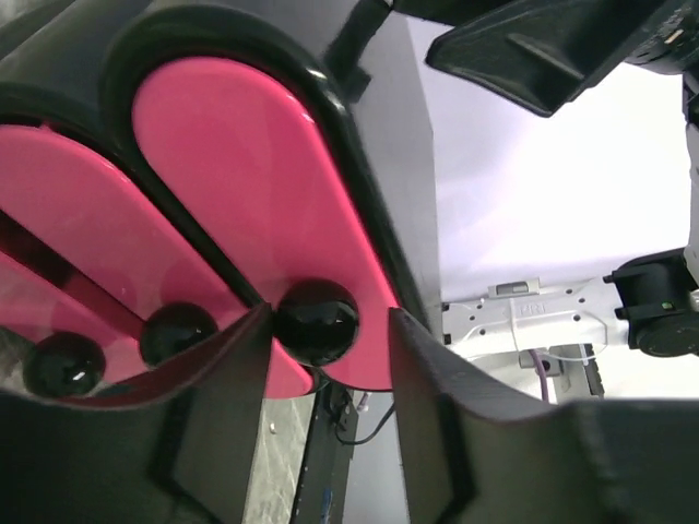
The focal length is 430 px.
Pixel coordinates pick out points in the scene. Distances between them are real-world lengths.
Point (667,366) and point (675,188) sit about 60.7 cm from each other.
Point (172,391) and point (248,246) sit about 6.7 cm from each other.
Point (552,157) and point (455,218) sit about 18.5 cm from each other.
The camera depth at point (172,391) is 7.3 cm.
The photo places point (455,218) at a depth of 77.2 cm.
Along the camera's viewing axis, point (248,246) is 13.4 cm out.
